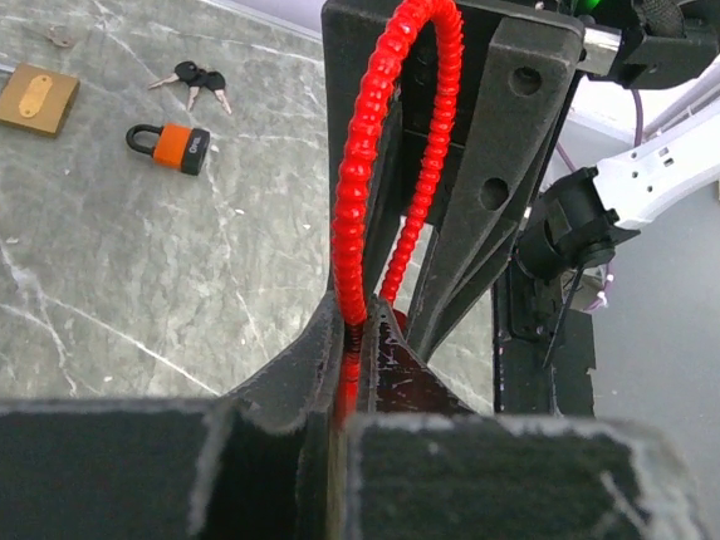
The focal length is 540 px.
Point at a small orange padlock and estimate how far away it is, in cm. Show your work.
Position in the image: (180, 150)
Edge pixels: (126, 134), (205, 154)
Apparent span = sqrt((205 - 126)**2 + (154 - 134)**2) = 81 px
Actual span ~ 7.7 cm
Depth = focal length * actual span / apparent span = 540 * 7.7 / 81 = 51.3 cm
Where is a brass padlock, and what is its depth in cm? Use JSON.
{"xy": [35, 99], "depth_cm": 48.1}
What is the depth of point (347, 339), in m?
0.111
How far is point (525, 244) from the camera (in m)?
0.593
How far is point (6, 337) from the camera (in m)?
0.408
